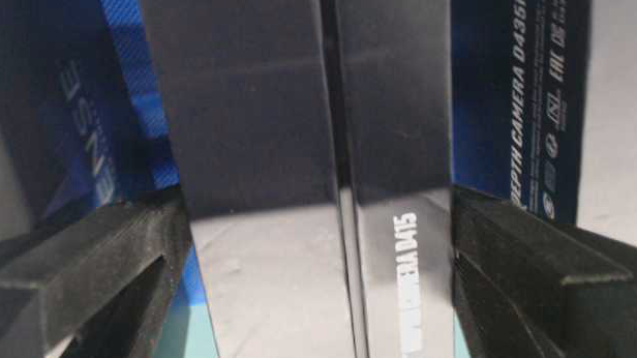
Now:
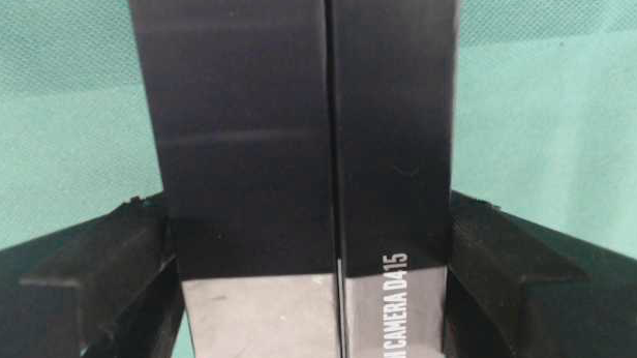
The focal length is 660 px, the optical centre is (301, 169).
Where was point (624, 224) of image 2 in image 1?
out of view
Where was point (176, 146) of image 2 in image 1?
moved
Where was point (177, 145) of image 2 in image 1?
moved
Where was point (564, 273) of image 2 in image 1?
on the gripper
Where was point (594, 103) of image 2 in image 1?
out of view
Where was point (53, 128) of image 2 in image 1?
out of view
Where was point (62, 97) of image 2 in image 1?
out of view
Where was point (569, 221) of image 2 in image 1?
out of view
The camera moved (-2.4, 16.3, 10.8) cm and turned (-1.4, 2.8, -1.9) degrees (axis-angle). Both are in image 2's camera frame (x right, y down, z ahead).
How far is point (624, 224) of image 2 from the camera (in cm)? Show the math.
In image 1: out of view, so can't triangulate
Depth by eye ≈ 25.4 cm
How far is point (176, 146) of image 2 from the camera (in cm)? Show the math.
In image 1: it moved, so can't triangulate
Depth by eye ≈ 11.4 cm
